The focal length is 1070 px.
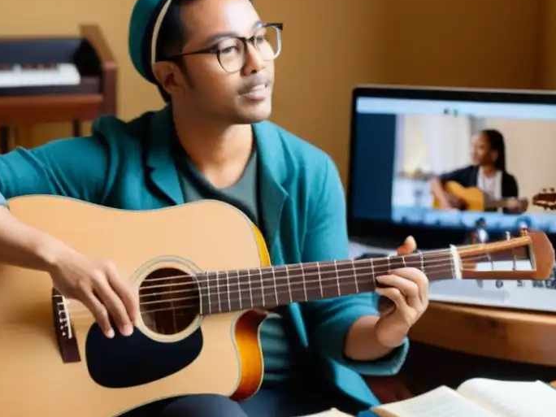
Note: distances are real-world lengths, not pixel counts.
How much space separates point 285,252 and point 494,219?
50 centimetres

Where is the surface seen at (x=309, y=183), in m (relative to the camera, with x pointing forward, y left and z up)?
(1.50, -0.04, 0.04)

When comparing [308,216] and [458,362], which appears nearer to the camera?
[308,216]

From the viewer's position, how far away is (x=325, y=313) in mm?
1524

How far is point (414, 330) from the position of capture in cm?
182

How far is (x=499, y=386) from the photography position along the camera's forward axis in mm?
1401

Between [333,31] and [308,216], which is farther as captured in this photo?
[333,31]

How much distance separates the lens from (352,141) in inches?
76.2

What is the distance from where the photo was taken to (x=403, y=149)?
191 centimetres

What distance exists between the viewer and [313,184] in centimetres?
151

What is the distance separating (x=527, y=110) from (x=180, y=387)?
2.74 ft

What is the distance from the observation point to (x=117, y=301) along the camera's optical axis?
51.4 inches

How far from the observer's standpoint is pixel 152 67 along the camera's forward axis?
4.79 ft

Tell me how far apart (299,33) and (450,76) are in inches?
19.7

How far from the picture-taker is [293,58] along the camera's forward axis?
3.32 metres

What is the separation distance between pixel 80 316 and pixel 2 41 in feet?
5.77

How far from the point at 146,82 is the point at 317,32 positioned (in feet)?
1.81

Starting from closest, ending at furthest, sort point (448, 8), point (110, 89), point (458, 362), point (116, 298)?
point (116, 298) → point (458, 362) → point (110, 89) → point (448, 8)

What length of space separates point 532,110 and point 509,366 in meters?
0.47

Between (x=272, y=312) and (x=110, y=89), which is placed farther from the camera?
(x=110, y=89)

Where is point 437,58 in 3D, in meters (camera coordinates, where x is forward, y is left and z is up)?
(3.35, -0.50, 0.47)

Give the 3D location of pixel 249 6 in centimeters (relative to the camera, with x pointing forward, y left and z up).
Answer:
(144, 4, 27)

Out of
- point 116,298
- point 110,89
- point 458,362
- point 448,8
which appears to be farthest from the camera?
point 448,8
